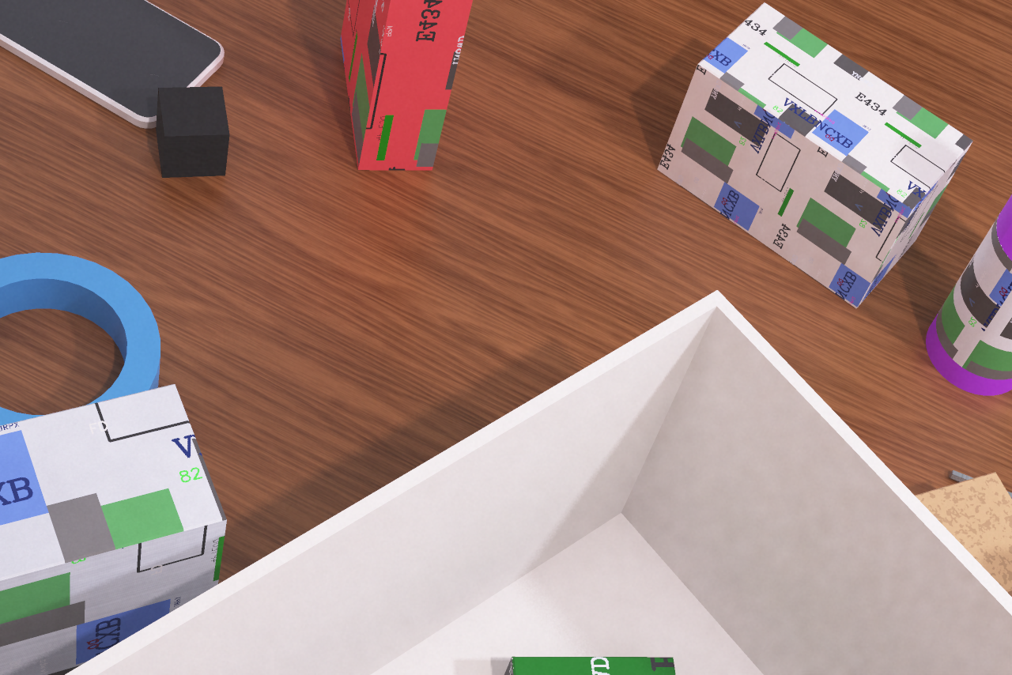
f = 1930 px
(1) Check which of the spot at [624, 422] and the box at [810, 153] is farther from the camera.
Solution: box at [810, 153]
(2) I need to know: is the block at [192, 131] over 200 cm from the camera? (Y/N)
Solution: N
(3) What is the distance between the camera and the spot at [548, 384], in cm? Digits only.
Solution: 95.3
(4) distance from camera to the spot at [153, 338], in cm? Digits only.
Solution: 89.7
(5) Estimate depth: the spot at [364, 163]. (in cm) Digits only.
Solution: 100.5
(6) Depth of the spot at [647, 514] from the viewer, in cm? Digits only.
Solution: 89.6
